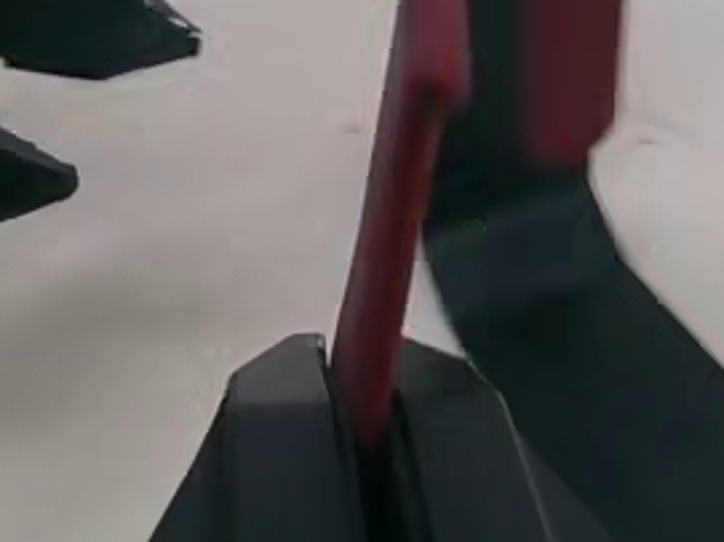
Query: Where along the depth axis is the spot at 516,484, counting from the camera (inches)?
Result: 2.8 in.
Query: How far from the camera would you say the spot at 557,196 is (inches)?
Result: 11.3 in.
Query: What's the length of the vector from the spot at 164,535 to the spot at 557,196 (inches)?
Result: 9.0 in.
